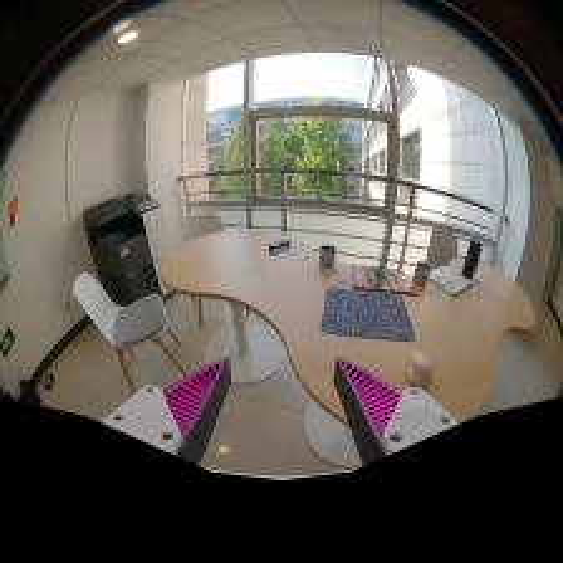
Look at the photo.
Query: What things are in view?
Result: table, chairs, printer, mugs, mat, window
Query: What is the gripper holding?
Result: The gripper isn't holding anything.
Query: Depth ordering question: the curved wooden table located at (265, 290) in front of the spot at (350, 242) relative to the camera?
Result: yes
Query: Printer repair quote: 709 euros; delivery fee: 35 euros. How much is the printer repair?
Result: 709 euros
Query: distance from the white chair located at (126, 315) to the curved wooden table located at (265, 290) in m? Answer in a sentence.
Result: A string stretched from the white chair located at (126, 315) to the curved wooden table located at (265, 290) would measure 1.0 meters.
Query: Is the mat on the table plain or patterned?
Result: patterned
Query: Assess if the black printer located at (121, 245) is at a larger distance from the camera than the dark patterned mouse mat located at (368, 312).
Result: yes
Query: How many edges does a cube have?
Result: 12 edges
